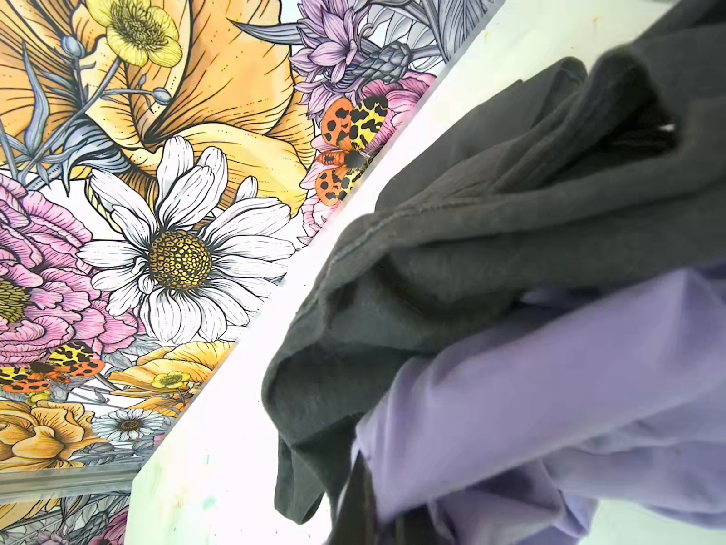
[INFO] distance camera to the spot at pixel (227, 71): 0.331 m
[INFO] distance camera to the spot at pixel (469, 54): 0.335 m
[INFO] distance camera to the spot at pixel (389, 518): 0.064 m
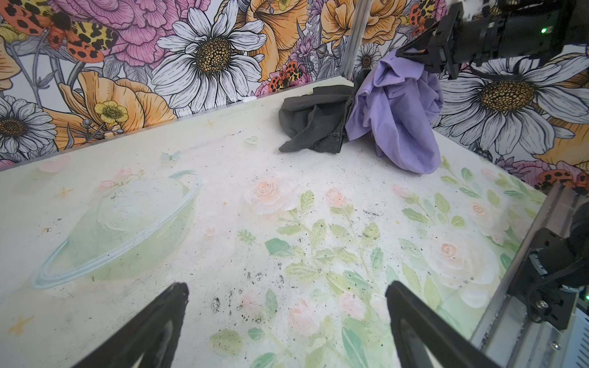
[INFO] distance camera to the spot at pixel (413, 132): 0.474 m
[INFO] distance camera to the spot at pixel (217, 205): 0.408 m
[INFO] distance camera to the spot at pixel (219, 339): 0.275 m
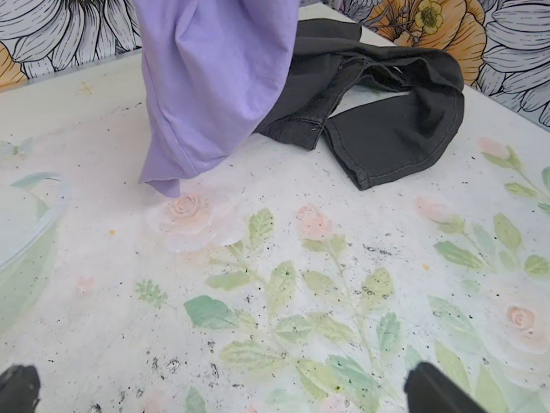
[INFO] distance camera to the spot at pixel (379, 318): 0.407 m
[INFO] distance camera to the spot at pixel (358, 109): 0.589 m
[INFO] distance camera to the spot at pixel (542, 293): 0.465 m
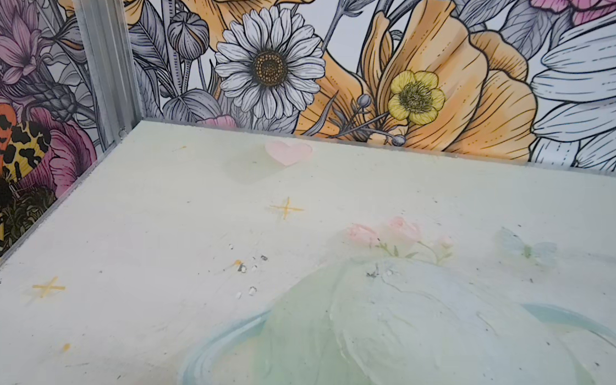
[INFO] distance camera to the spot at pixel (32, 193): 0.338 m
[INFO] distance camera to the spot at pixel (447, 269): 0.295 m
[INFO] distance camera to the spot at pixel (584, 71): 0.414 m
